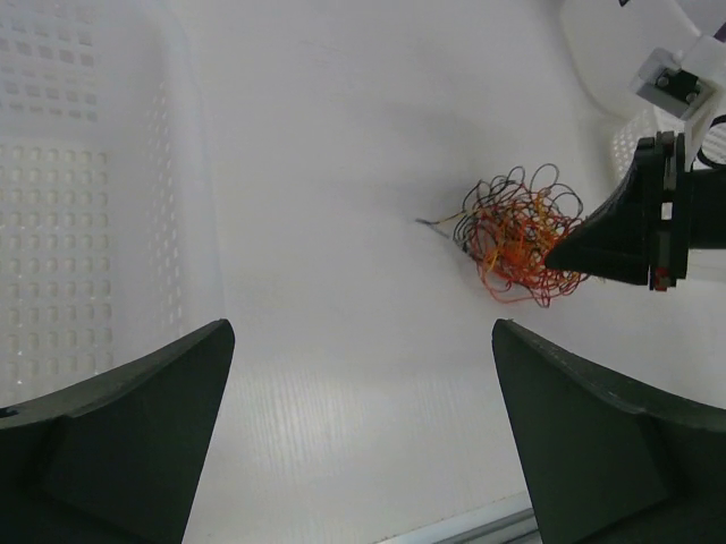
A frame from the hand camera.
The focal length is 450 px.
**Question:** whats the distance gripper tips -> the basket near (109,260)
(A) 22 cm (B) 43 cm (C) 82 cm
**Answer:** (A)

